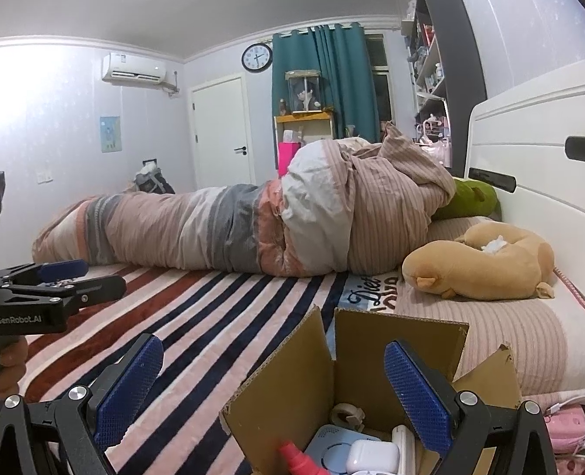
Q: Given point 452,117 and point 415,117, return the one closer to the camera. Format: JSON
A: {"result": "point 452,117"}
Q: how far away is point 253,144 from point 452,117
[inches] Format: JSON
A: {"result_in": 97.1}
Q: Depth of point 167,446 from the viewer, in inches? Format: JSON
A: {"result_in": 9.3}
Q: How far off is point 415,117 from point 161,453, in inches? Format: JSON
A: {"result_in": 123.1}
